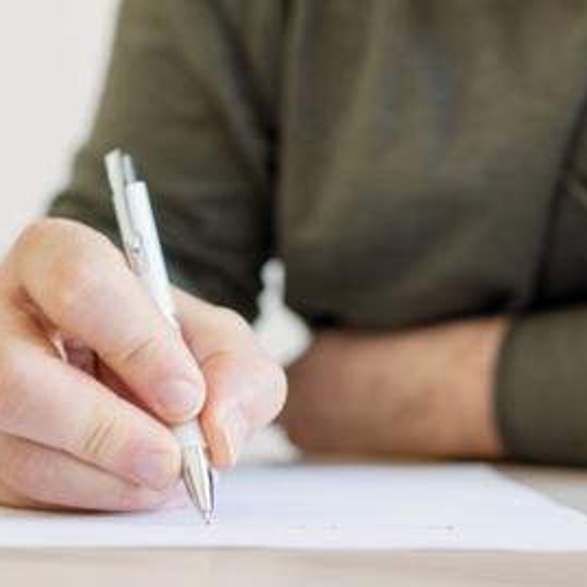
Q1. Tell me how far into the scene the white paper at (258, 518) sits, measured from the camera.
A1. roughly 63.2 centimetres

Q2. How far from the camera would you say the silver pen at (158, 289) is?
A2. roughly 65.4 centimetres

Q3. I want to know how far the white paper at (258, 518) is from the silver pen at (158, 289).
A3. roughly 8.3 centimetres

